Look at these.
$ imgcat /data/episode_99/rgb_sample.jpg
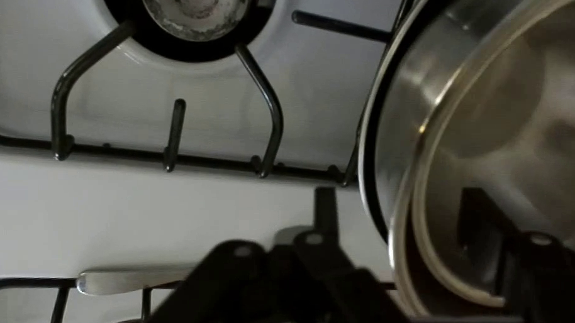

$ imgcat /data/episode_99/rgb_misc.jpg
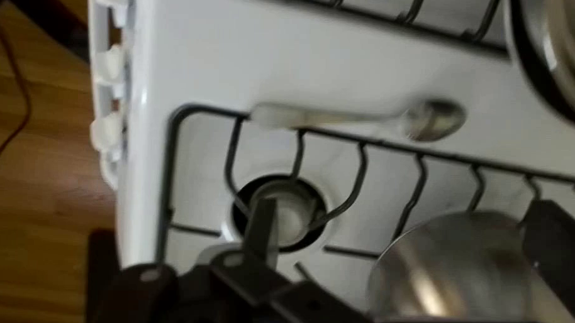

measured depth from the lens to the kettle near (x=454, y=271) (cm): 39.7
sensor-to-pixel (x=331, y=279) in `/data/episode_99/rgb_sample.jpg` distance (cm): 9.9
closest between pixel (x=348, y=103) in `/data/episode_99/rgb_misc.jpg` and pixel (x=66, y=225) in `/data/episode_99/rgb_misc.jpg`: pixel (x=348, y=103) in `/data/episode_99/rgb_misc.jpg`
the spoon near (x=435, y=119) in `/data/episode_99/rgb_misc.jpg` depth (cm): 40.4
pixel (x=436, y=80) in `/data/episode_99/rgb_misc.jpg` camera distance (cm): 39.8
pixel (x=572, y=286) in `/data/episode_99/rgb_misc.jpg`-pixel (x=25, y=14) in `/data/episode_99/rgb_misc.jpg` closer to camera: pixel (x=572, y=286) in `/data/episode_99/rgb_misc.jpg`
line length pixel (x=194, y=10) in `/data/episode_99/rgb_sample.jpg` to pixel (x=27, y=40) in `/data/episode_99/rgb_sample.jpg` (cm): 9.2
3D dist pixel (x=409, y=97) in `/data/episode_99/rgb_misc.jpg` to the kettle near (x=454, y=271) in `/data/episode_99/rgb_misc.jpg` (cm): 15.9
